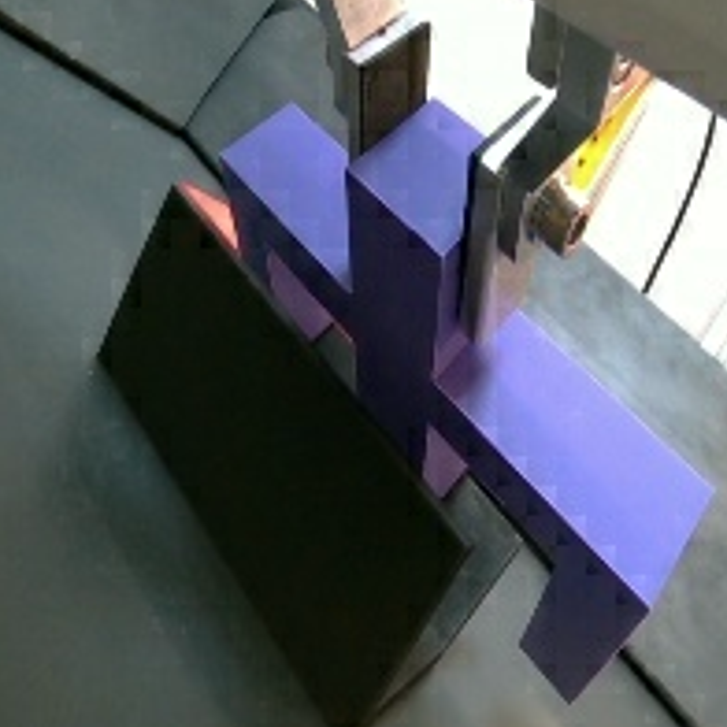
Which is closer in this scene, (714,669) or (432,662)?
(432,662)

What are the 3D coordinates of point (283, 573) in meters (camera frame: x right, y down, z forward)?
(-0.020, 0.040, 0.150)

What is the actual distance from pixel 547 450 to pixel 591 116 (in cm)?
6.1

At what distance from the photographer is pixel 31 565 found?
4.66 inches

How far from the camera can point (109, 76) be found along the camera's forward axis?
0.441 m

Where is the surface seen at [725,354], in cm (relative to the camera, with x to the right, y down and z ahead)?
(29.4, -0.6, 45.3)

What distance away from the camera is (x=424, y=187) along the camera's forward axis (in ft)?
0.429

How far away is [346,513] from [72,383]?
8.6cm

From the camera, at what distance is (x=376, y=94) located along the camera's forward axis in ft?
0.433

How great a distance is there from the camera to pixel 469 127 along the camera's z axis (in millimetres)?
142

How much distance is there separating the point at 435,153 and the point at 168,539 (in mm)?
98

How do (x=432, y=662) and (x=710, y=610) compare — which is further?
(x=710, y=610)

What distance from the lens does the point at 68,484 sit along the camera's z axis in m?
0.141

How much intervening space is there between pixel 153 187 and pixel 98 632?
282 millimetres

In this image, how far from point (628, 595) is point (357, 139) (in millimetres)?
98

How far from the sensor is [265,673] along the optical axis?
138 millimetres

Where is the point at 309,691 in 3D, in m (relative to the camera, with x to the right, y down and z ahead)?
(-0.013, 0.061, 0.143)

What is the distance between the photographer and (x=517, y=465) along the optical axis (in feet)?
0.441

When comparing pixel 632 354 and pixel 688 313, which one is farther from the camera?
pixel 688 313

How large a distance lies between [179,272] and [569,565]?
123 millimetres

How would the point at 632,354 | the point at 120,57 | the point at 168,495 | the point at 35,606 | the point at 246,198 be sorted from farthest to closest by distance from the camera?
the point at 120,57 > the point at 632,354 > the point at 246,198 > the point at 168,495 > the point at 35,606

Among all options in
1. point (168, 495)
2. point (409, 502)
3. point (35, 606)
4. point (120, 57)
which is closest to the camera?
point (35, 606)

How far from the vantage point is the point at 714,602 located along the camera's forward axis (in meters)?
0.326
